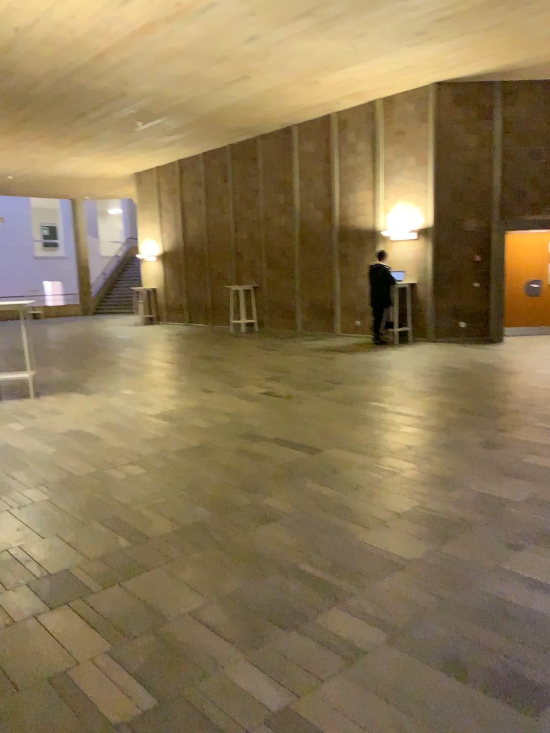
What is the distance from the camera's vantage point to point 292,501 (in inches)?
151

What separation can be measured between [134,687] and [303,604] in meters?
0.79

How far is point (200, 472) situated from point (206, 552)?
135 cm

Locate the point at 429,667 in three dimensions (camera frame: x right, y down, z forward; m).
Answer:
(0.56, 1.10, 2.18)

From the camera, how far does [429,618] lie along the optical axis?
250 centimetres

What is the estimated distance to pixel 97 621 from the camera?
8.42 feet

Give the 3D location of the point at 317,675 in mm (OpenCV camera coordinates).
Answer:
(155, 1115, 2143)

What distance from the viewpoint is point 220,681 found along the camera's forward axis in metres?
2.14

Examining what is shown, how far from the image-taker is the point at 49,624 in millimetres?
2564

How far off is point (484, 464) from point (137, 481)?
98.6 inches

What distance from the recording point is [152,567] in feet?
9.96

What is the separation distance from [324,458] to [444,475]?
0.94m

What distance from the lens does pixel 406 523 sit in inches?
136

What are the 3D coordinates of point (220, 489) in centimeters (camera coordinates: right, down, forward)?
(-36, 88, 409)

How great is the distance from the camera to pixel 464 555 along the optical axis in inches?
120

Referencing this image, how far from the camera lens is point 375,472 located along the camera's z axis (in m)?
4.34

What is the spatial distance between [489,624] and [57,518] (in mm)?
2498
